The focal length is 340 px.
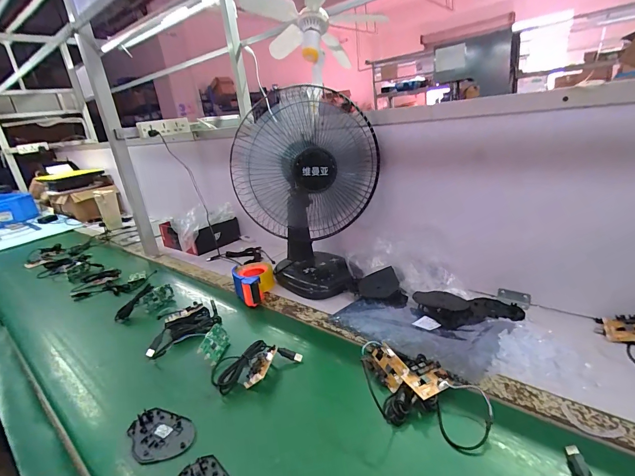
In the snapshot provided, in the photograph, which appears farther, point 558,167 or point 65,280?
point 65,280

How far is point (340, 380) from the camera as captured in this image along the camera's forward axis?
0.547m

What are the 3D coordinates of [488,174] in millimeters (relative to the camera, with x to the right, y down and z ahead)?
(347, -128, 680)

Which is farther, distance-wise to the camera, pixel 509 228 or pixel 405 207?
pixel 405 207

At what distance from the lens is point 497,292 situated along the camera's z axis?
2.399 feet

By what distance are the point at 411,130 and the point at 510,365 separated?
498 millimetres

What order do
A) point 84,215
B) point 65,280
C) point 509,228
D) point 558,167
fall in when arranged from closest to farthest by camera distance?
point 558,167 → point 509,228 → point 65,280 → point 84,215

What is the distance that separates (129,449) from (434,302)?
580mm

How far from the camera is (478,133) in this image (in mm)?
652

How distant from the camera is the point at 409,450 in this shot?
0.425m

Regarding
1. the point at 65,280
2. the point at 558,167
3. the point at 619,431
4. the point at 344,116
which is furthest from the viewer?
the point at 65,280

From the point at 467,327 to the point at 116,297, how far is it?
0.934 meters

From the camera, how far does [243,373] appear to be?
0.566m

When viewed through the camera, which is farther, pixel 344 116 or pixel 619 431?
pixel 344 116

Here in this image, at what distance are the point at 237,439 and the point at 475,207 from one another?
62.2 centimetres

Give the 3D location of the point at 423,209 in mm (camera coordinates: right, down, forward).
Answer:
(250, -68, 795)

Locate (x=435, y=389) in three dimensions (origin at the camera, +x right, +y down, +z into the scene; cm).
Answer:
(16.9, 21.7, 48.0)

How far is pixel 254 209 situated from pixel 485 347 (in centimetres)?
51.7

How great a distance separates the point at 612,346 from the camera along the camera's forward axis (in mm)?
559

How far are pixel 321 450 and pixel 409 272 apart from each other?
0.423 meters

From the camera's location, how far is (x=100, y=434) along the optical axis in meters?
0.509

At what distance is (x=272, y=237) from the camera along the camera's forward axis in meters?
1.265

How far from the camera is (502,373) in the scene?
0.520 metres
